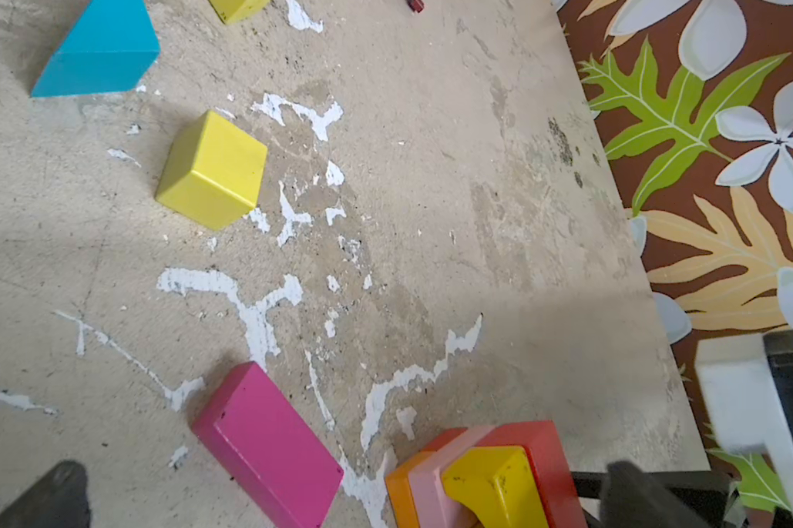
How far is the orange block located at 407,527 laterally from where the fingertips are?
Answer:
3.1 centimetres to the right
Advance the TCP 4.9 centimetres along its approach direction: would it remain short of the orange block located at 407,527?
Answer:
yes
Measure how far the orange block located at 407,527 sits above or below the gripper's centerline in the wrist view.
Answer:
14.5 centimetres down
